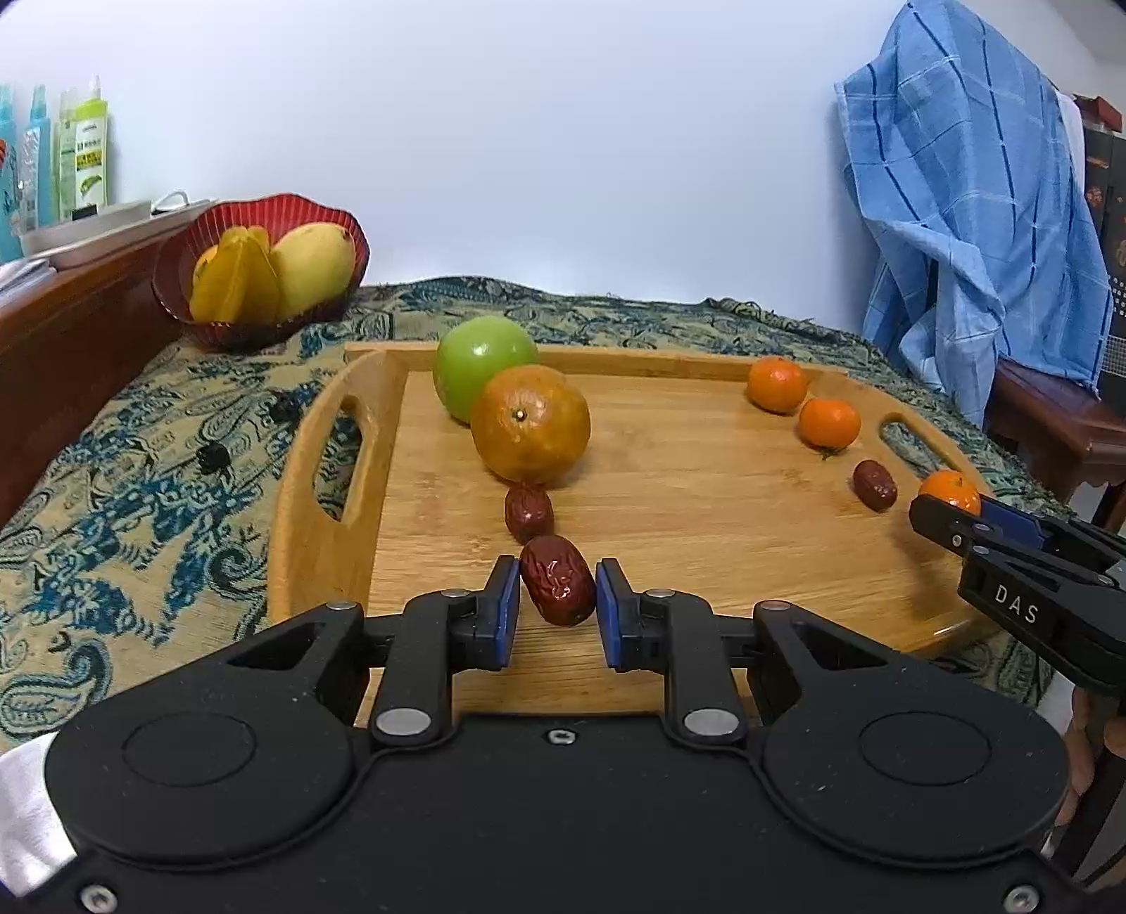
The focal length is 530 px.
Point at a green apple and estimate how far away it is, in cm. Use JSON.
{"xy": [486, 344], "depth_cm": 26.2}
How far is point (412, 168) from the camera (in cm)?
58.5
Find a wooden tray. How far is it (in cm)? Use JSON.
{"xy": [701, 490], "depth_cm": 25.9}
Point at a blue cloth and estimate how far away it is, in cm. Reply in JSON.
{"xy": [968, 192], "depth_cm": 50.0}
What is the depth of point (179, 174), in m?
0.51
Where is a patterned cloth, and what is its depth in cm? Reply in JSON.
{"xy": [134, 553], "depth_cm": 18.4}
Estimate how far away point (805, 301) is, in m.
0.76
